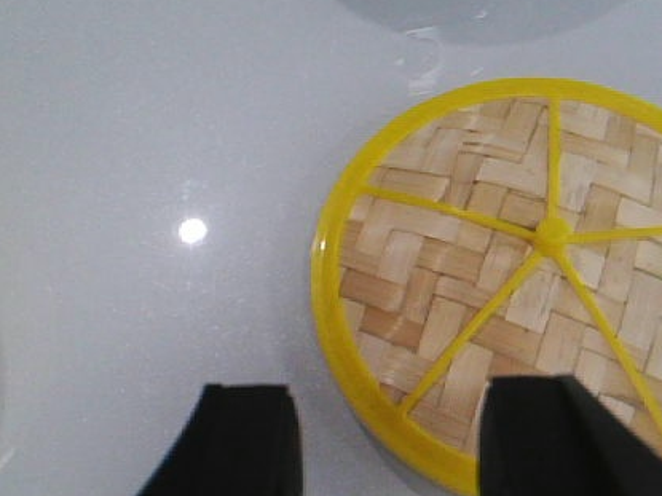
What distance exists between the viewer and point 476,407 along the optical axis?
33.0cm

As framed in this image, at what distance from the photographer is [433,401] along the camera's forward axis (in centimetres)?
33.5

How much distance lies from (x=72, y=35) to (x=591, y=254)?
0.333m

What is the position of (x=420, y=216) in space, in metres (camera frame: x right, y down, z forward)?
(0.042, -0.015, 0.368)

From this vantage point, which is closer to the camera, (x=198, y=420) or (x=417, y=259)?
(x=198, y=420)

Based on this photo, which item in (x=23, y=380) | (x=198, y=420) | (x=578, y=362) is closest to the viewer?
(x=198, y=420)

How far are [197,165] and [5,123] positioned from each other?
11.7cm

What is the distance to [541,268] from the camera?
0.341m

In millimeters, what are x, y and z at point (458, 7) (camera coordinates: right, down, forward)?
(77, -145, 465)

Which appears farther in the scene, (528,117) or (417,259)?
(528,117)

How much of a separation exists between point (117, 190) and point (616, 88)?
0.917 ft

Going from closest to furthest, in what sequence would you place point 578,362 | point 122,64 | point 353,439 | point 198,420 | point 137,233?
1. point 198,420
2. point 578,362
3. point 353,439
4. point 137,233
5. point 122,64

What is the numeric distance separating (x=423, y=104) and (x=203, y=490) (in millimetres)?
346

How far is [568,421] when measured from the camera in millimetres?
101

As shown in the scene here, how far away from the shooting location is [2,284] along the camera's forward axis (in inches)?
16.18

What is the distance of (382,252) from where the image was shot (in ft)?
1.205

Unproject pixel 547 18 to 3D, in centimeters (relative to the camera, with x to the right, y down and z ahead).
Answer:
(12.8, -13.5, 45.5)

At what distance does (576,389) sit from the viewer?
10.6 cm

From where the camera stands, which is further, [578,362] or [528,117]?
[528,117]

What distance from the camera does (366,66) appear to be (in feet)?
1.484

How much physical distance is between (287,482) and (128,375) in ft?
0.986

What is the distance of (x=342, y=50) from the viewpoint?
459 millimetres
